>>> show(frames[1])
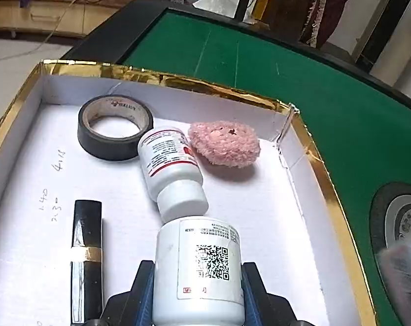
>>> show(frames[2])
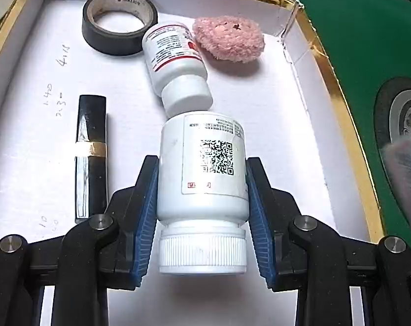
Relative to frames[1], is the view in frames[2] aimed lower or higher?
lower
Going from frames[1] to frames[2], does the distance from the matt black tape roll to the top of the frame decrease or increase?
decrease
